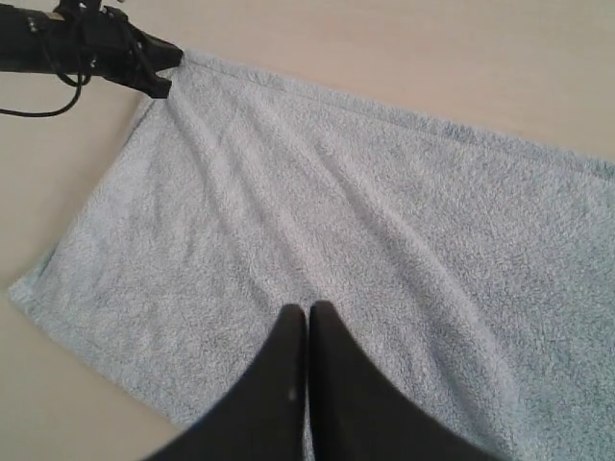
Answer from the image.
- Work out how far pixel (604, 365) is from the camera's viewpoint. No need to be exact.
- 34 centimetres
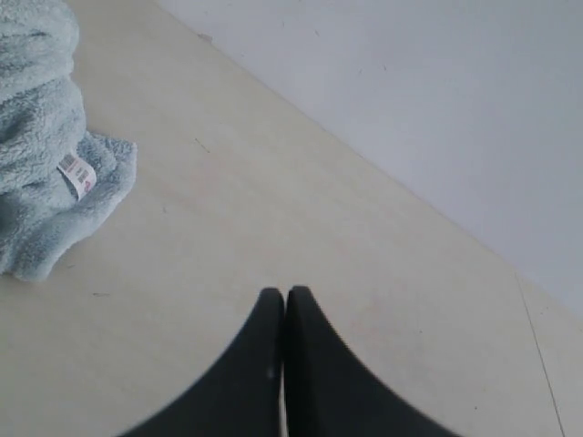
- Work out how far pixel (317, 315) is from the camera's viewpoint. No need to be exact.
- 10 centimetres
